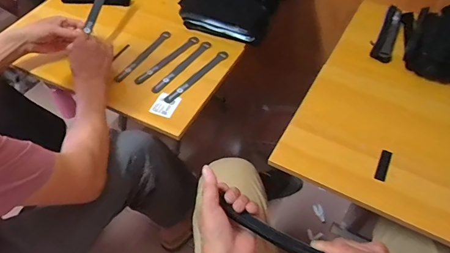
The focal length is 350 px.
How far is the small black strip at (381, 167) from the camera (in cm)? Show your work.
Edges: (387, 151), (378, 180)
Real size ≈ 5.6 cm
Apparent size = √((387 − 378)² + (180 − 151)²) = 30 px
Distance = focal length × real size ÷ apparent size = 350 × 5.6 ÷ 30 = 65.3 cm
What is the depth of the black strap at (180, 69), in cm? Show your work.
Edges: (152, 92), (208, 42)
Real size ≈ 17.5 cm
Apparent size = √((208 − 152)² + (92 − 42)²) = 75 px
Distance = focal length × real size ÷ apparent size = 350 × 17.5 ÷ 75 = 81.7 cm
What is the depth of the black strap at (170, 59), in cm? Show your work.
Edges: (135, 83), (197, 38)
Real size ≈ 18.2 cm
Apparent size = √((197 − 135)² + (83 − 38)²) = 77 px
Distance = focal length × real size ÷ apparent size = 350 × 18.2 ÷ 77 = 82.7 cm
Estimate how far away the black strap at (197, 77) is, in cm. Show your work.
Edges: (164, 101), (226, 52)
Real size ≈ 18.0 cm
Apparent size = √((226 − 164)² + (101 − 52)²) = 79 px
Distance = focal length × real size ÷ apparent size = 350 × 18.0 ÷ 79 = 79.7 cm
